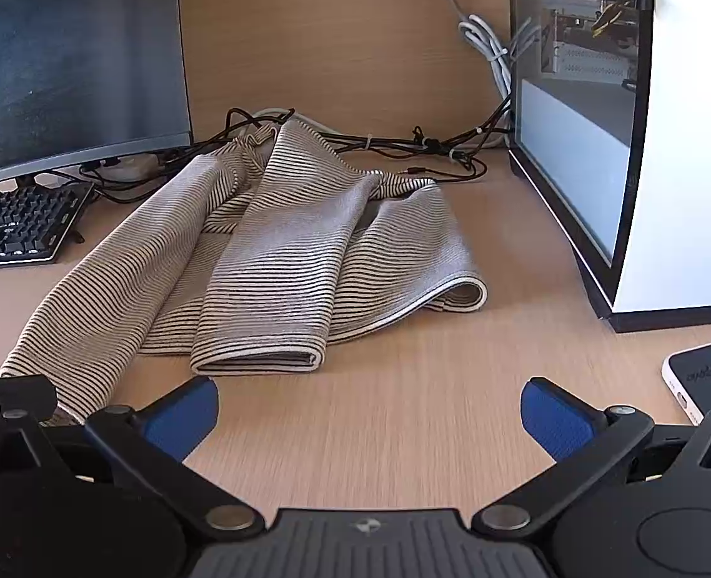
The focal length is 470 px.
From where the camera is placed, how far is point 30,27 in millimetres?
403

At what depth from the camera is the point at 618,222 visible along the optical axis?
27.1 centimetres

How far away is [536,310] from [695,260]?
0.129m

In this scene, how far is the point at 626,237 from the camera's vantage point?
264 mm

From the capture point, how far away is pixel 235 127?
1.903 ft

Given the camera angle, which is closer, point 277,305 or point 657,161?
point 657,161

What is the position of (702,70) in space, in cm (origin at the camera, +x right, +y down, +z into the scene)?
(19.9, -12.4, 19.0)

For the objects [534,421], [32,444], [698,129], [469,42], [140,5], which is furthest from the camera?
[469,42]

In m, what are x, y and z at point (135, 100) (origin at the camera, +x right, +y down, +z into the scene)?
(-0.247, -0.206, 0.447)

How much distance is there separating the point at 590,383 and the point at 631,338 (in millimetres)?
63

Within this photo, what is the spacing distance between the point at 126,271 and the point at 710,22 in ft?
1.409

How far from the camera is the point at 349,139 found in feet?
2.054

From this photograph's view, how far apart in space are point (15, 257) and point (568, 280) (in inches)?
23.13

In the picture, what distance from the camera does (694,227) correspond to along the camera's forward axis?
24.7 cm

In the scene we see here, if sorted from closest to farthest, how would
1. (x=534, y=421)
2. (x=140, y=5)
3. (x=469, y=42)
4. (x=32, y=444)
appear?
(x=32, y=444)
(x=534, y=421)
(x=140, y=5)
(x=469, y=42)

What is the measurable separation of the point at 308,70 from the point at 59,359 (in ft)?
1.693

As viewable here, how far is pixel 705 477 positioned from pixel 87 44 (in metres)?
0.601

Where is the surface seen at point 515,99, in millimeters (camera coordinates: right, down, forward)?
(201, -239, 529)

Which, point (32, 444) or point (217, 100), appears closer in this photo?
point (32, 444)

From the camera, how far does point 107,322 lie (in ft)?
0.958

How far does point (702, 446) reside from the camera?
64mm

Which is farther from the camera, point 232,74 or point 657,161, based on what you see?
point 232,74

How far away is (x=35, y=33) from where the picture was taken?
40.7cm
